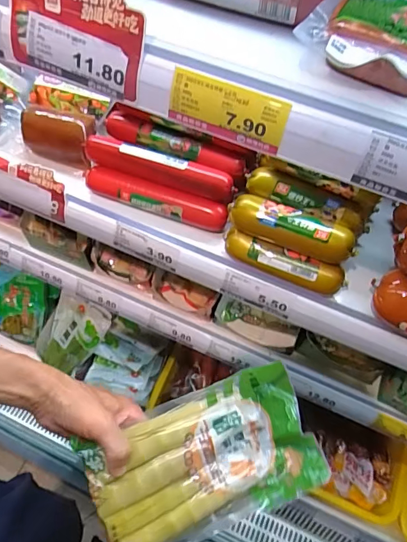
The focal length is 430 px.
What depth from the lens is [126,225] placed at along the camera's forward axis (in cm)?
54.2

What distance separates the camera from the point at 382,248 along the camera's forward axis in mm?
537

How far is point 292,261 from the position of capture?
1.551 feet

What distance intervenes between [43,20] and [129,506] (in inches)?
17.31

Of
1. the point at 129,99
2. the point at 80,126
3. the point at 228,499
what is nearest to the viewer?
the point at 129,99

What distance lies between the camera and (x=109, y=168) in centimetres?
53.2

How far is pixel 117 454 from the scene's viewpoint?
42.6 centimetres

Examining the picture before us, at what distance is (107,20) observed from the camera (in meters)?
0.315

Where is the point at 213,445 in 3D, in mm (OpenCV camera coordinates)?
(11, 177, 445)

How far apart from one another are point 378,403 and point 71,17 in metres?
0.634

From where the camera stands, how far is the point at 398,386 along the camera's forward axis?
24.84 inches

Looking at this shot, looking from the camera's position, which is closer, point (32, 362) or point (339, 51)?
point (339, 51)

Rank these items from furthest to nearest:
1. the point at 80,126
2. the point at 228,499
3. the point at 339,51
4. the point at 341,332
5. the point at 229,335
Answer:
the point at 229,335
the point at 80,126
the point at 341,332
the point at 228,499
the point at 339,51

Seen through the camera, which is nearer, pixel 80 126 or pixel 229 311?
pixel 80 126

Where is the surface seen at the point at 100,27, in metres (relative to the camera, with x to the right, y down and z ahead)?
(-0.077, -0.183, 0.320)

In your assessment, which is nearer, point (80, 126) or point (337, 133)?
point (337, 133)

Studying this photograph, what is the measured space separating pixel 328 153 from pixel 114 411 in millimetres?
337

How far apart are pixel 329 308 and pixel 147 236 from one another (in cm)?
23.2

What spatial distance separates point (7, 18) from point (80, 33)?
0.067 metres

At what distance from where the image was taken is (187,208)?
0.520 metres

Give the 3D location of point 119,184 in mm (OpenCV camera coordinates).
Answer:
(-102, -107, 529)

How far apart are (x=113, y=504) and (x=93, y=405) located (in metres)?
0.096

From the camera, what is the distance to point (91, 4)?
31.2cm
